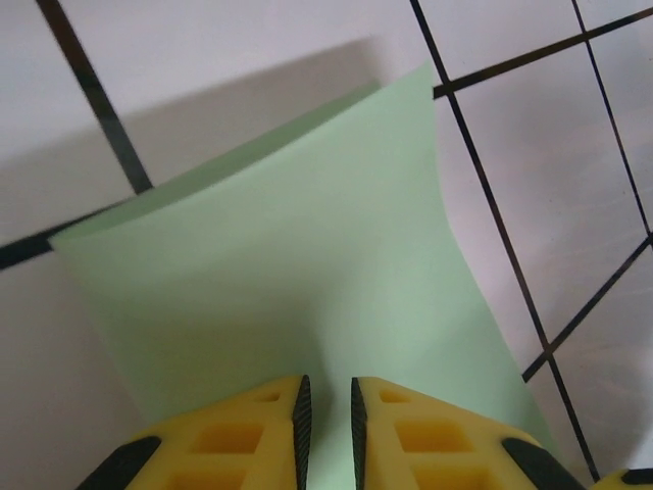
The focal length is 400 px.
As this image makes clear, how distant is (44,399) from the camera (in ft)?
0.235

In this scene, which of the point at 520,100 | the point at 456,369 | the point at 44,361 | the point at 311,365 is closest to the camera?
the point at 44,361

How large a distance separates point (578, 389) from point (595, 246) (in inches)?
2.32

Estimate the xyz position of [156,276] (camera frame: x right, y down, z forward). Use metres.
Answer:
(-0.033, 0.006, 0.079)

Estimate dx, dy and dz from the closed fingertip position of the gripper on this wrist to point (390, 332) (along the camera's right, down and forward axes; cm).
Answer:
(1.7, -1.1, 1.7)

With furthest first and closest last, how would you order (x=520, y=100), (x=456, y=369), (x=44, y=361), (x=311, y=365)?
(x=520, y=100)
(x=456, y=369)
(x=311, y=365)
(x=44, y=361)

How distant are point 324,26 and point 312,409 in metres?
0.100

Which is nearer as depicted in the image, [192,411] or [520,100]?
[192,411]

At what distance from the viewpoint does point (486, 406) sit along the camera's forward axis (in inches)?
5.02

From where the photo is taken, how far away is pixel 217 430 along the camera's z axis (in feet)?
0.230

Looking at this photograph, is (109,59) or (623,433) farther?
(623,433)

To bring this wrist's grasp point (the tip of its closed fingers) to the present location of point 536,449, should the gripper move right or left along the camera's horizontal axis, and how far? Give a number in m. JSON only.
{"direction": "right", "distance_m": 0.031}

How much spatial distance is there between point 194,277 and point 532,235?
0.122 meters

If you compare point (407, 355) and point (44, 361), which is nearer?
point (44, 361)

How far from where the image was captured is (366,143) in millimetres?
111

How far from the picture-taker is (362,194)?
0.352 feet

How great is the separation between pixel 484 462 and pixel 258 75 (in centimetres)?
9.2

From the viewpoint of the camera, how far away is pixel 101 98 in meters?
0.081

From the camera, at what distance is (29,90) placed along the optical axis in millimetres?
75

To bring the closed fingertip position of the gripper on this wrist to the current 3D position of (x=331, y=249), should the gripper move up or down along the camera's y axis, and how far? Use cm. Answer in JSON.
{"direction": "up", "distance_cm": 3.4}

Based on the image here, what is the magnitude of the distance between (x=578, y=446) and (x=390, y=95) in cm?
14.5

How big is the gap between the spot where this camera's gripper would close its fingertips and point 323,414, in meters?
0.008

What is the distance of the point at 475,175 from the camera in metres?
0.134

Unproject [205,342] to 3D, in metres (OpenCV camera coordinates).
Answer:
(-0.024, 0.020, 0.083)

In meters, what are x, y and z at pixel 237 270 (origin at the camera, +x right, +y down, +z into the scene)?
(-0.019, 0.005, 0.086)

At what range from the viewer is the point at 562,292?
0.153m

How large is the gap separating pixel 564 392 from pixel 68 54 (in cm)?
18.1
